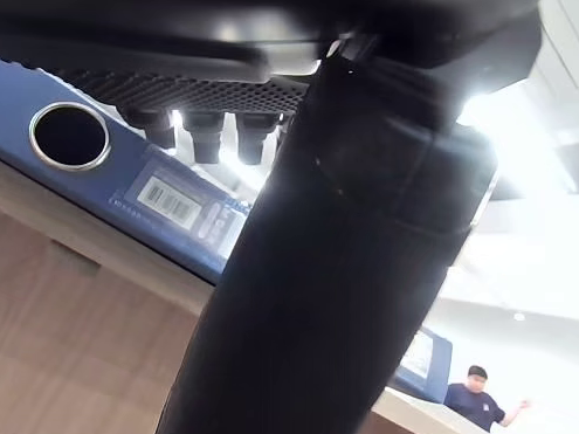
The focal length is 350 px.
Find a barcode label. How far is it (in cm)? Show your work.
Location: (158, 194)
Edge pixels: (143, 186), (194, 218)
Size in the image = sqrt((194 - 143)^2 + (218 - 186)^2) = 60 px
Actual size ≈ 2.3 cm
Depth = focal length * actual size / size in the image = 350 * 2.3 / 60 = 13.4 cm
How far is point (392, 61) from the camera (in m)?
0.050
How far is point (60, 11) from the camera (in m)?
0.044
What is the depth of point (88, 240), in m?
0.135
